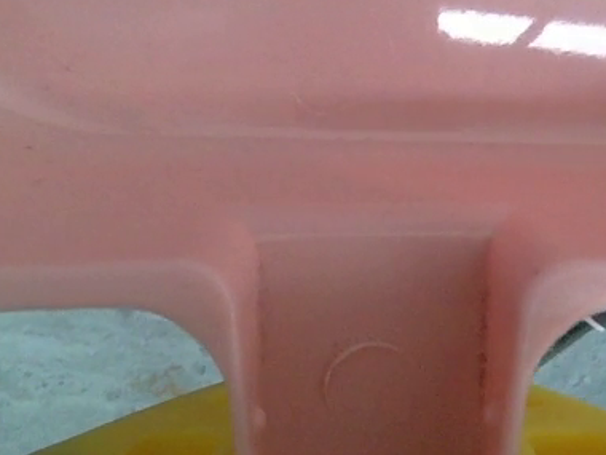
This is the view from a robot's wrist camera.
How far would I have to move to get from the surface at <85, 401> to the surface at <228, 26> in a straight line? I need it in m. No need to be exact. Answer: 0.32 m.
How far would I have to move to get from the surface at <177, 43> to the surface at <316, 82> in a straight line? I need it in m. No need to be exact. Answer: 0.02 m.
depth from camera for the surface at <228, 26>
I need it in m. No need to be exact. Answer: 0.08 m.
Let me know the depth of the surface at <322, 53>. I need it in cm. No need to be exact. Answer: 8 cm.
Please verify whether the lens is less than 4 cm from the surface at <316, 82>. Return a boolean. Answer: False
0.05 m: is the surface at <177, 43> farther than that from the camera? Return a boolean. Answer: True
